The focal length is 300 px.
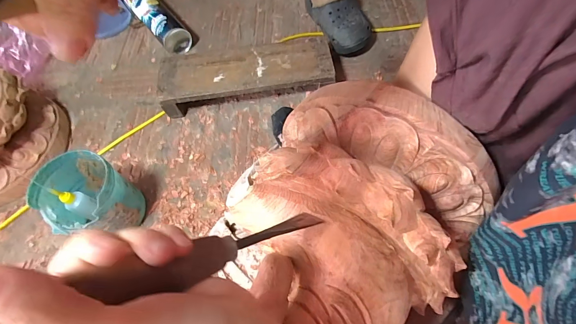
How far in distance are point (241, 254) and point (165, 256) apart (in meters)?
0.262

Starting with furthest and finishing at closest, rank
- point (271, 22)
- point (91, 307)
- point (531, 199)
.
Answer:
1. point (271, 22)
2. point (531, 199)
3. point (91, 307)

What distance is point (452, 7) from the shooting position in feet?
0.681

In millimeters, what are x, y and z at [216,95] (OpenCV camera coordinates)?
(-132, -122, 561)

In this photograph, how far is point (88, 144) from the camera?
592mm

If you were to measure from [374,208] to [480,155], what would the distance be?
0.117 m

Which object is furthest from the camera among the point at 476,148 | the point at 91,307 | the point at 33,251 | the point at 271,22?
the point at 271,22

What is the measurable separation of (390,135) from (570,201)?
13.3 cm

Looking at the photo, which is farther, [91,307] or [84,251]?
[84,251]

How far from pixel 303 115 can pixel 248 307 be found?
22.4 centimetres

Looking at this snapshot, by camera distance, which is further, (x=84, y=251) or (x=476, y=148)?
(x=476, y=148)

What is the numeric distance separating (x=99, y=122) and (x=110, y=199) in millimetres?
266

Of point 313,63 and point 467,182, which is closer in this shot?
point 467,182

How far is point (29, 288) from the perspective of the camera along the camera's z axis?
0.107 m

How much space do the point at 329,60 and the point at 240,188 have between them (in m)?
0.300

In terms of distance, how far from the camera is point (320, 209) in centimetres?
26.3

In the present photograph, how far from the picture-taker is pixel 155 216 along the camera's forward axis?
516 millimetres

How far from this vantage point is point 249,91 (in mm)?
564

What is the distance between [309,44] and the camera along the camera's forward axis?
59.2cm

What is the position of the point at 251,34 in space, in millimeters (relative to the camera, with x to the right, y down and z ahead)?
(-83, -288, 689)

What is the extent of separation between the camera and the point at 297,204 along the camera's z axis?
273 mm

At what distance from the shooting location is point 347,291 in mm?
230

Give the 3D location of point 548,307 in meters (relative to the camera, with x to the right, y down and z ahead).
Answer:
(0.182, 0.102, 0.213)
